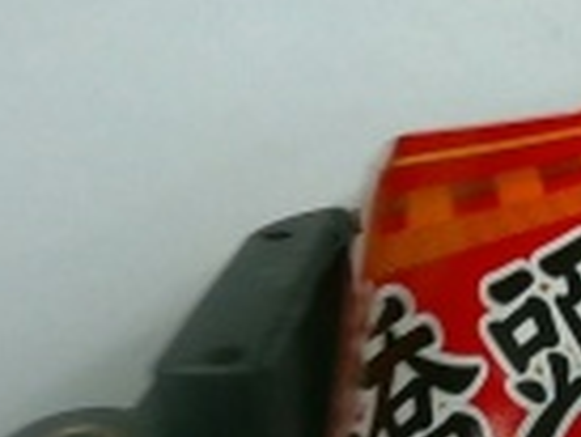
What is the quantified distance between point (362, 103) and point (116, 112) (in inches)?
1.50

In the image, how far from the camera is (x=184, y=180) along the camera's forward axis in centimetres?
14.7

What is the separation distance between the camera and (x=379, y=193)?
14.1cm

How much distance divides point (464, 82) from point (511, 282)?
47 mm

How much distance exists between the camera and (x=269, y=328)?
8.5cm

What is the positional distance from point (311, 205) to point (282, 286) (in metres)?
0.05

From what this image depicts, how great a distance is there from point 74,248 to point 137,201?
0.038ft

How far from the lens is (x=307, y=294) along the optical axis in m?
0.09

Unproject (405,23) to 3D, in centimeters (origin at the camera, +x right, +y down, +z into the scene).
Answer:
(2.1, -3.5, 17.0)

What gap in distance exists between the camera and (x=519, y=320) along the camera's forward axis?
124 mm

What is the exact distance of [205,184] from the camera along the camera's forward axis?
0.15 m

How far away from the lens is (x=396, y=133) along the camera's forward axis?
155 millimetres

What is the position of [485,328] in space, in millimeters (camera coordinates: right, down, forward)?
(26, 15, 123)

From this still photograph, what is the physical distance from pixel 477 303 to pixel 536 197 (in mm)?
23

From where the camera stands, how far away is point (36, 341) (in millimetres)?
131

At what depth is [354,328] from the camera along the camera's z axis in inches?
4.86

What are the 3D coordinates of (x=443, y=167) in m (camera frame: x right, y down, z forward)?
(0.023, -0.008, 0.141)
